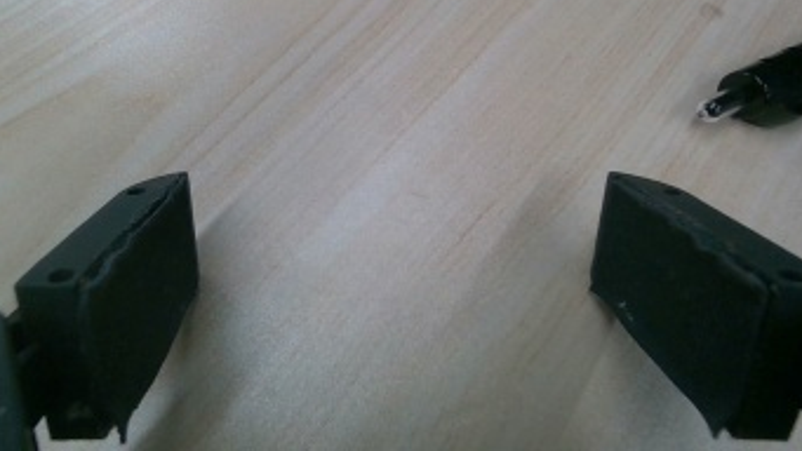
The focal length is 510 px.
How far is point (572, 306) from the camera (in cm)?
10.0
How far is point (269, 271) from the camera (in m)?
0.103
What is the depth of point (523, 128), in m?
0.120
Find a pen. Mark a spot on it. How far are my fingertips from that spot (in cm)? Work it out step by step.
Where the fingertips would meet: at (389, 203), depth ≈ 11.4 cm
Pen: at (772, 92), depth ≈ 11.3 cm
Forward = object depth - fingertip depth = 11.3 - 11.4 = -0.1 cm
Right of the fingertips ≈ 8.5 cm
Down from the fingertips ≈ -2.5 cm
Distance = sqrt(forward^2 + right^2 + down^2) = sqrt((-0.1)^2 + 8.5^2 + (-2.5)^2) = 8.9 cm
